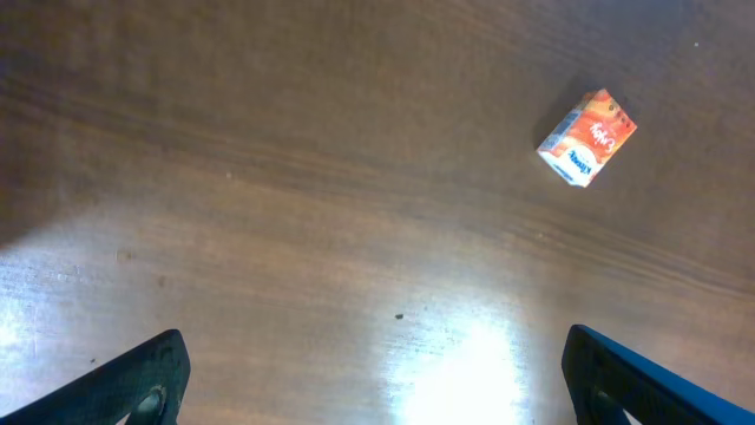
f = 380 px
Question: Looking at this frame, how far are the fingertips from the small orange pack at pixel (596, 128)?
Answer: about 338 millimetres

